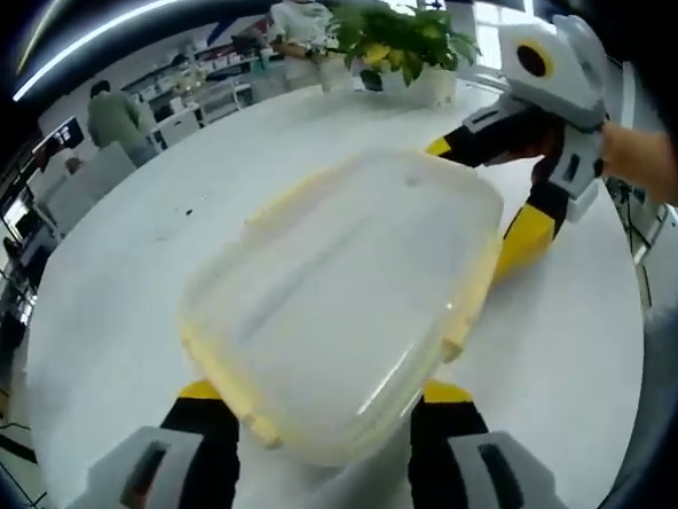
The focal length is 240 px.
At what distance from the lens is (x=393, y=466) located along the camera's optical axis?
0.301 feet

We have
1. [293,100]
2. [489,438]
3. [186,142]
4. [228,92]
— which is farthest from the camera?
[228,92]

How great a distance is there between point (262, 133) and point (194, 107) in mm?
2392

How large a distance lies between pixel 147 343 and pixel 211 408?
0.153 metres

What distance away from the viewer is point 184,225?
0.266 m

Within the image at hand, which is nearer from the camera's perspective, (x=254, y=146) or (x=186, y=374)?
(x=186, y=374)

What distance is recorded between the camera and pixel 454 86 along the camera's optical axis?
0.434 m

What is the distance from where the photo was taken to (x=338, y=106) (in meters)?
0.557

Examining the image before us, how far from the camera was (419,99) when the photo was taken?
0.491 meters

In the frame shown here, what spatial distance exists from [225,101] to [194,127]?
0.474 metres

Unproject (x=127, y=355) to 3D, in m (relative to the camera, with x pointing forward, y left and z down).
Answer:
(0.146, 0.198, 0.093)

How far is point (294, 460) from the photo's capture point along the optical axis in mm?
98

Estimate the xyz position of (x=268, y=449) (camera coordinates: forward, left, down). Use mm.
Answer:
(102, 40, 113)

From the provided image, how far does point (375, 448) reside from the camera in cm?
10.0

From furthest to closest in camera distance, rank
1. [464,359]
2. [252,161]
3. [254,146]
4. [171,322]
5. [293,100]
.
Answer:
[293,100], [254,146], [252,161], [171,322], [464,359]

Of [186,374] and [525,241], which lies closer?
[525,241]

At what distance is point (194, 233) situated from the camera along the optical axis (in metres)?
0.250

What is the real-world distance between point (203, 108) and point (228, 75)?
114.70 inches

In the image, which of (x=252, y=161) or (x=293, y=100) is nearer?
(x=252, y=161)

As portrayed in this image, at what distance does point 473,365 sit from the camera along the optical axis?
126 mm

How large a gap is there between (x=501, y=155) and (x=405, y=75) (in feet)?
1.346

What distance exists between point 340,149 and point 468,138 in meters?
0.229

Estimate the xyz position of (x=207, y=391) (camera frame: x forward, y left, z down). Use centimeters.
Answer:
(7.8, 5.4, 5.7)
